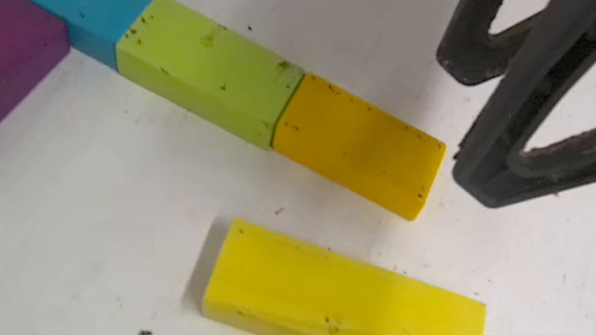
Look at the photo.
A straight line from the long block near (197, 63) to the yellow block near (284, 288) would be 3 in long.
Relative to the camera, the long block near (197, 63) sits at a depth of 9 in.
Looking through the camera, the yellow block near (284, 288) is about 8 in away.
